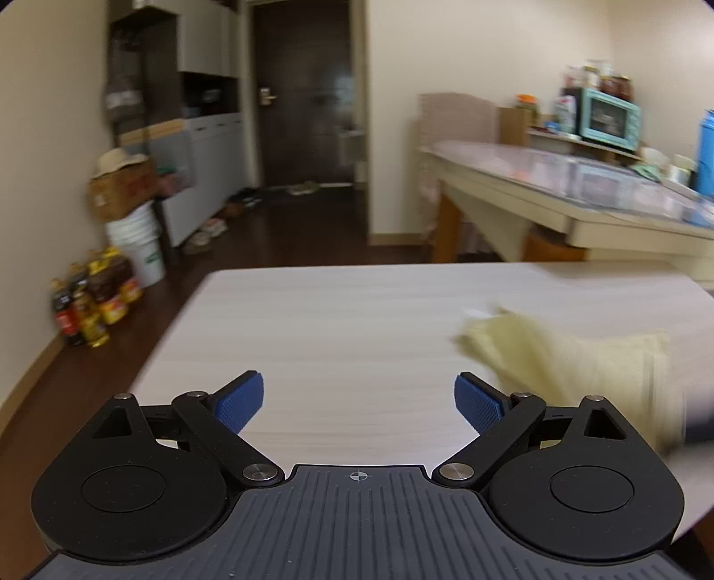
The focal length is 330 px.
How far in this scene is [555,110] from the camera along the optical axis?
1.471m

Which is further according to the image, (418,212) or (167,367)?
(418,212)

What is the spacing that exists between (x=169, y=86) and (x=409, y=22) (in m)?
1.570

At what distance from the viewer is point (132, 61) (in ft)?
4.641

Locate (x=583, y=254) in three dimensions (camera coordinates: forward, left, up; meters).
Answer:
(0.426, -0.345, 0.060)

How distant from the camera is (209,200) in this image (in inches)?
90.38

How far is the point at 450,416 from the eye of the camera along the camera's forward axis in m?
0.220

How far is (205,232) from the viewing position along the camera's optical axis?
7.036 feet

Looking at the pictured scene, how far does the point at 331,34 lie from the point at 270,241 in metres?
2.126

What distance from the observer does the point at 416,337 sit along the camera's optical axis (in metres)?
0.299

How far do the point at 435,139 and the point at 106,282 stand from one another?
1770mm

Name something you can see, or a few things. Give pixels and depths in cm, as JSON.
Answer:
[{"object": "pale table", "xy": [339, 321], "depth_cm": 32.1}]

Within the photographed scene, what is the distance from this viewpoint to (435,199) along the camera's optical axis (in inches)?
60.30

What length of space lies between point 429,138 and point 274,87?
6.755 feet

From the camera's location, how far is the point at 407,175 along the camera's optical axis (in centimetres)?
178.1

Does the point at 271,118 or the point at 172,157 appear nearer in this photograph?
the point at 172,157

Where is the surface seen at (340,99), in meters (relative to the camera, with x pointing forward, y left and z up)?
(2.767, 0.167, 1.818)

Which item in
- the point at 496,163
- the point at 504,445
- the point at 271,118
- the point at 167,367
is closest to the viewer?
the point at 504,445
